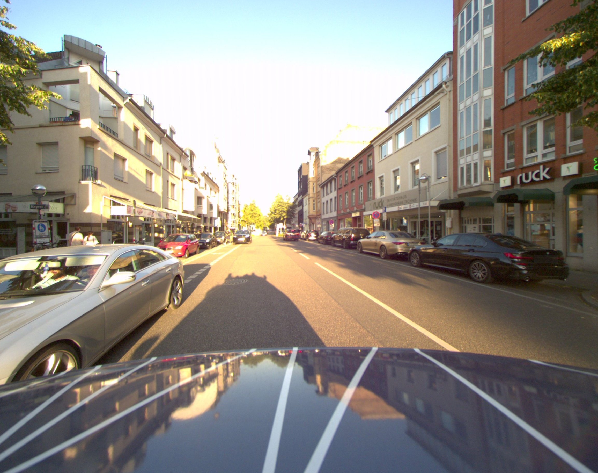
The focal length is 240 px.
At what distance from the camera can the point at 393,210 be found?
1725 cm

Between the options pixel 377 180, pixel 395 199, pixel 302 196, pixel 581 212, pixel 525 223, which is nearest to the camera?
pixel 581 212

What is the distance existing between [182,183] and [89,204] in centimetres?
1506

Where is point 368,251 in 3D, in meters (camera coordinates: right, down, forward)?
(4.10, 0.91, 14.08)

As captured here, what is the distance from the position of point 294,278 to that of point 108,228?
14.1 metres

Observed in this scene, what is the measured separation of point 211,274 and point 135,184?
501 inches

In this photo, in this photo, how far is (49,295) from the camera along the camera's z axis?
10.8 ft

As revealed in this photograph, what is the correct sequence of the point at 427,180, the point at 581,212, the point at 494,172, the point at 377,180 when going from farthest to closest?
the point at 377,180 → the point at 427,180 → the point at 494,172 → the point at 581,212

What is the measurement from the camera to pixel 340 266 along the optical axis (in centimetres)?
999

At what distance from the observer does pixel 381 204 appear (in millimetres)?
19153

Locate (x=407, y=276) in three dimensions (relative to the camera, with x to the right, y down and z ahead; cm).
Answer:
(365, 135, 805)

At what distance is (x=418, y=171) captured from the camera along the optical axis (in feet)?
56.4

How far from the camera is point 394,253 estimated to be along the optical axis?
1139 centimetres

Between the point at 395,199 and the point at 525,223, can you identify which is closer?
the point at 525,223

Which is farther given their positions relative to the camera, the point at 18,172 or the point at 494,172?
the point at 18,172

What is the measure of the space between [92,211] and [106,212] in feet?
3.77

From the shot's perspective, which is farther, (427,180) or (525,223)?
(427,180)

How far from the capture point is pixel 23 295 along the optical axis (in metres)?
3.30

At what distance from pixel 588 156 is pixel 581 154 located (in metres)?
0.29

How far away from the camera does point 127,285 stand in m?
3.28

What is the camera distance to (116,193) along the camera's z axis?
1465cm

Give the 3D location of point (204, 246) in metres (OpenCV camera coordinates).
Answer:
(-8.03, 0.81, 19.95)

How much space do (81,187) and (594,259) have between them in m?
22.0
